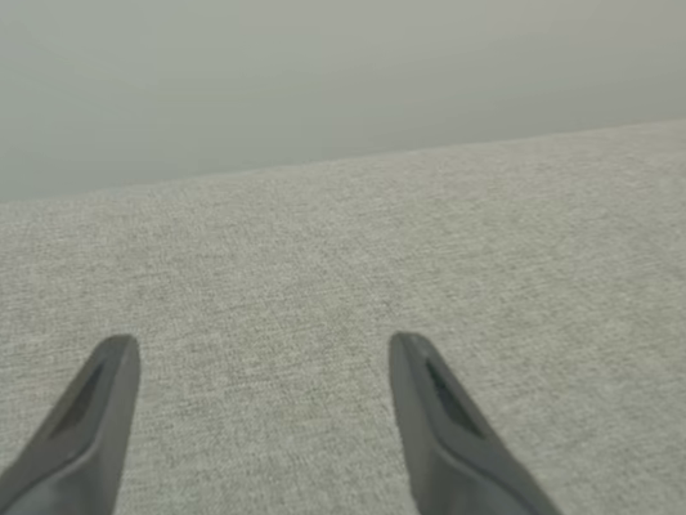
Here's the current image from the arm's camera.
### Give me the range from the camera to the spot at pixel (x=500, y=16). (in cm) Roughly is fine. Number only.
55

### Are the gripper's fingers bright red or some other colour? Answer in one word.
Grey

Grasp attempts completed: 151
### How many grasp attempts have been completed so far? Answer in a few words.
151 grasp attempts

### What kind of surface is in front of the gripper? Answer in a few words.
A grey, fabric-like surface.

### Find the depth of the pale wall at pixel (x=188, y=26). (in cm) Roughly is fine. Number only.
47

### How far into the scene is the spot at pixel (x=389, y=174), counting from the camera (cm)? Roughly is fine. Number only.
31

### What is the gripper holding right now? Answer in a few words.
Nothing, it's empty.

